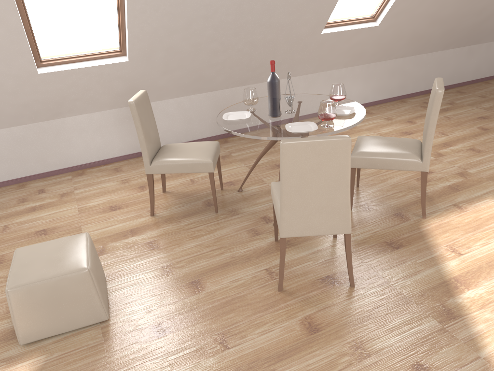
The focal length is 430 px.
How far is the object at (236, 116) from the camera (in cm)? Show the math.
Endpoints: (222, 116), (251, 114)
Real size ≈ 23.0 cm
Size in the image = √((251 - 222)² + (116 - 114)²) = 29 px
Depth = focal length · real size / size in the image = 430 · 23.0 / 29 = 341.0 cm
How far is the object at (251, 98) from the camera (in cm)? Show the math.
Endpoints: (251, 87), (249, 111)
Real size ≈ 20.7 cm
Size in the image = √((251 - 249)² + (111 - 87)²) = 24 px
Depth = focal length · real size / size in the image = 430 · 20.7 / 24 = 370.9 cm
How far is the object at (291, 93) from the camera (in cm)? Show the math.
Endpoints: (289, 72), (289, 113)
Real size ≈ 33.1 cm
Size in the image = 113 - 72 = 41 px
Depth = focal length · real size / size in the image = 430 · 33.1 / 41 = 347.1 cm
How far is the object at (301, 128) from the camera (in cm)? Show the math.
Endpoints: (285, 128), (317, 126)
Real size ≈ 23.3 cm
Size in the image = √((317 - 285)² + (128 - 126)²) = 32 px
Depth = focal length · real size / size in the image = 430 · 23.3 / 32 = 313.1 cm
